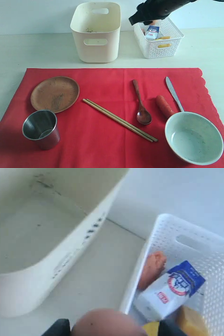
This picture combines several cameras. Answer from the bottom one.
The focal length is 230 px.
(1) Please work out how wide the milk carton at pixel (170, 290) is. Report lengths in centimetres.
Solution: 5 centimetres
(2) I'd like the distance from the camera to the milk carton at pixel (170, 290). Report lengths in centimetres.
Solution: 33 centimetres
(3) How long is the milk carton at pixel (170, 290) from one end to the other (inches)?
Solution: 4 inches
